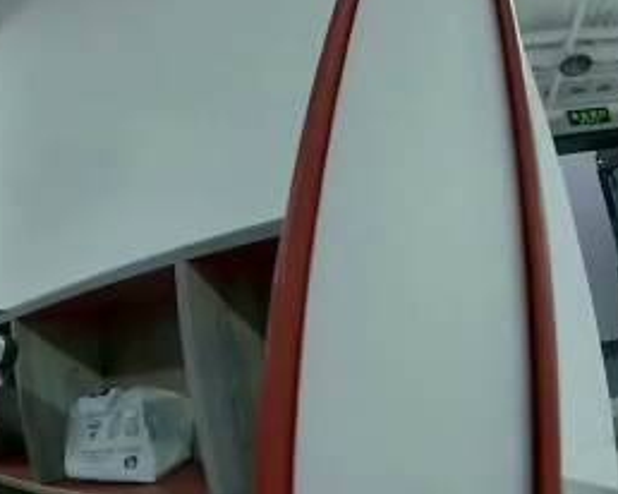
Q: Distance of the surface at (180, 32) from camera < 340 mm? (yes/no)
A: No.
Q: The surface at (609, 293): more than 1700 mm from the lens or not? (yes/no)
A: Yes.
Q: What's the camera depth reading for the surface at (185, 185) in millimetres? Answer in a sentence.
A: Its depth is about 516 mm.
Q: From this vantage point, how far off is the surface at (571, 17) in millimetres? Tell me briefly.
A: Roughly 1609 mm.
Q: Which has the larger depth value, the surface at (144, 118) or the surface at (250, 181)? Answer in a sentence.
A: The surface at (144, 118), it's more distant.
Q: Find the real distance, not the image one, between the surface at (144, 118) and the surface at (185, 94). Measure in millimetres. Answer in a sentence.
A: My estimate is 85 mm.
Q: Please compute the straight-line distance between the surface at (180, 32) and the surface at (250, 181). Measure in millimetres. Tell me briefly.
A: Roughly 359 mm.
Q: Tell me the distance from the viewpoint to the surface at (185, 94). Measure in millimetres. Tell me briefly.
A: Close to 562 mm.
